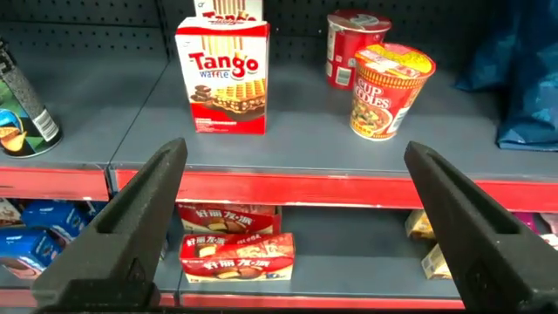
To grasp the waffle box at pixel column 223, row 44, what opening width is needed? 10.0 centimeters
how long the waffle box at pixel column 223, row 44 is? 14.1 centimeters
